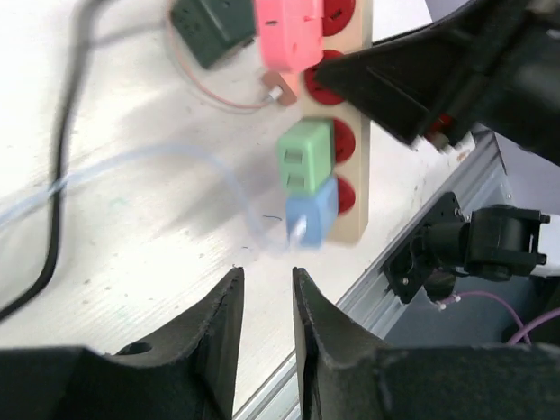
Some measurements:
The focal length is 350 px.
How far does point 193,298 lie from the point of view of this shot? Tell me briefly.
It's roughly 32.1 centimetres from the lens.
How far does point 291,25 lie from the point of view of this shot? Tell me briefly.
It's roughly 18.0 centimetres from the lens.
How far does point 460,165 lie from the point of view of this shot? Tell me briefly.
It's roughly 59.4 centimetres from the lens.
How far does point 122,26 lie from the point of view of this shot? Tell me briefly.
It's roughly 29.7 centimetres from the lens.
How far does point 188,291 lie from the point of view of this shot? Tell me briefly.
It's roughly 31.9 centimetres from the lens.
